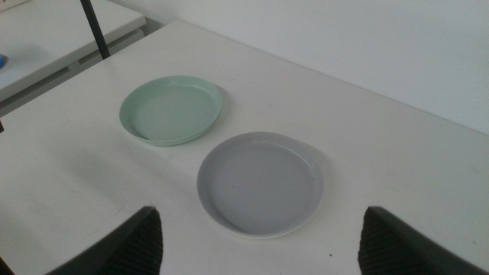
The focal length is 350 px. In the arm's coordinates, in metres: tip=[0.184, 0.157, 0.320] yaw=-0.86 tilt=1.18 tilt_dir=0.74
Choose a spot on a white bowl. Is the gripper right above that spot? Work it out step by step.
White bowl: at (260, 234)
Spot straight below the gripper: below the picture
Error right in the picture: about -0.006 m
Error up in the picture: about 0.187 m
Picture right, in the arm's axes = (cos(yaw), sin(yaw)) = (cos(-0.86), sin(-0.86)) = (0.652, -0.758)
Picture up, in the arm's axes = (-sin(yaw), cos(yaw)) = (0.758, 0.652)
Move = error right * picture right + error up * picture up = -0.006 * (0.652, -0.758) + 0.187 * (0.758, 0.652) = (0.138, 0.126) m
Goal = tip + move = (0.184, 0.157) + (0.138, 0.126) = (0.322, 0.283) m
Length of the move = sqrt(0.138^2 + 0.126^2) = 0.187 m
Lined up (within 0.02 m)? 0.187 >= 0.02, so no
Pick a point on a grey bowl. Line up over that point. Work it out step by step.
Grey bowl: at (260, 182)
Spot straight below the gripper: below the picture
Error right in the picture: about -0.004 m
Error up in the picture: about 0.271 m
Picture right, in the arm's axes = (cos(yaw), sin(yaw)) = (cos(-0.86), sin(-0.86)) = (0.652, -0.758)
Picture up, in the arm's axes = (-sin(yaw), cos(yaw)) = (0.758, 0.652)
Move = error right * picture right + error up * picture up = -0.004 * (0.652, -0.758) + 0.271 * (0.758, 0.652) = (0.203, 0.180) m
Goal = tip + move = (0.184, 0.157) + (0.203, 0.180) = (0.387, 0.337) m
Length of the move = sqrt(0.203^2 + 0.180^2) = 0.271 m
Lined up already (within 0.02 m)? 0.271 >= 0.02, so no
